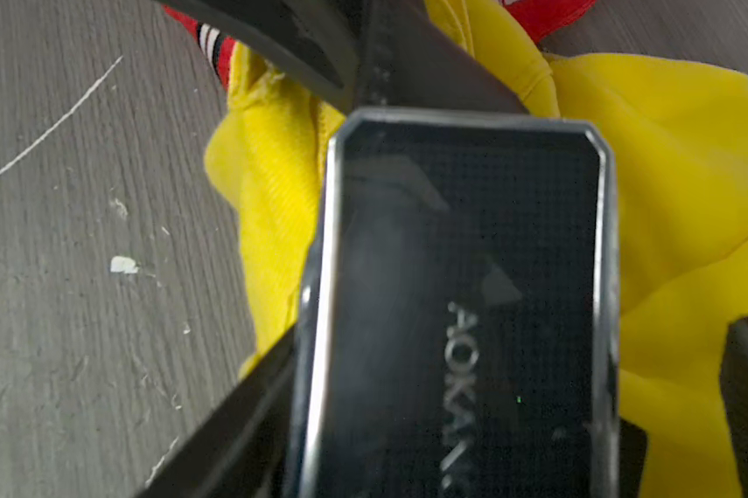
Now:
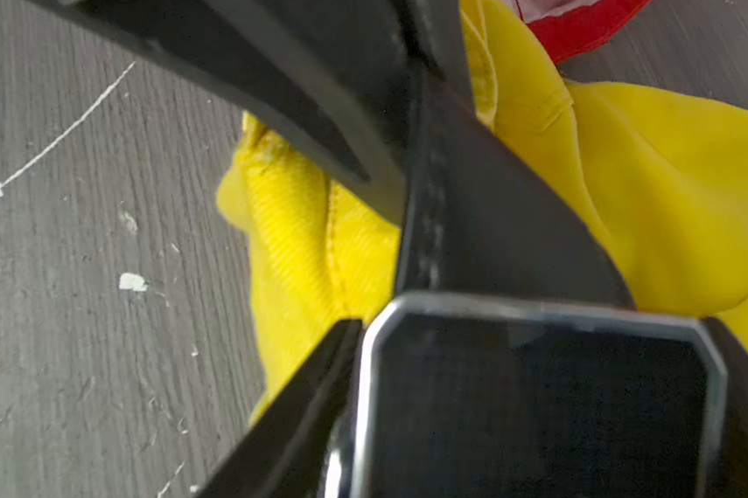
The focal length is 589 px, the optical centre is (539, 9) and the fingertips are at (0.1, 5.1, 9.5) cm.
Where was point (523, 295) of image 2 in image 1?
[448, 108]
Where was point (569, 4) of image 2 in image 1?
out of view
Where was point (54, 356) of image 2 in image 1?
[47, 338]
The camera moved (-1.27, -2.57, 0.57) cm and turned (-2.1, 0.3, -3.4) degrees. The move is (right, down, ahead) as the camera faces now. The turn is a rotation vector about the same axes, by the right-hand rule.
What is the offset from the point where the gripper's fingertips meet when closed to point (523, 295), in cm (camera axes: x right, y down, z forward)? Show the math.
Match in image 1: (448, 108)
Lens distortion: small
Without the rotation = (448, 108) rotated by (2.1, -0.3, 3.4) degrees = (440, 80)
Shift in y = 80 - 295 = -215 px
Pixels from centre = 80 - 9 = 71 px
Depth = (focal length · move down - pixels from centre · move ahead) / shift = (589 · (-2.57) - 71 · 0.57) / (-215) = (-1513.73 - 40.47) / (-215) = -1554.2 / (-215) = 7.2 cm
Right of the camera ≈ -0.2 cm
Down from the camera ≈ 3.3 cm
From the fingertips = (right, down, depth) - fingertips = (-0.2, 3.3, 7.2) - (0.1, 5.1, 9.5) = (-0.3, -1.8, -2.3) cm
Between the fingers? no
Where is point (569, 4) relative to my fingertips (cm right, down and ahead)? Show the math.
Match in image 1: out of view, so can't triangulate
Depth by eye ≈ 34.1 cm
Right of the camera = (x - centre x) · depth / focal length = (569 - 539) · 34.1 / 589 = 1.7 cm
Down from the camera = (y - centre y) · depth / focal length = (4 - 9) · 34.1 / 589 = -0.3 cm
From the fingertips = (right, down, depth) - fingertips = (1.7, -0.3, 34.1) - (0.1, 5.1, 9.5) = (1.6, -5.4, 24.6) cm
Between the fingers? no
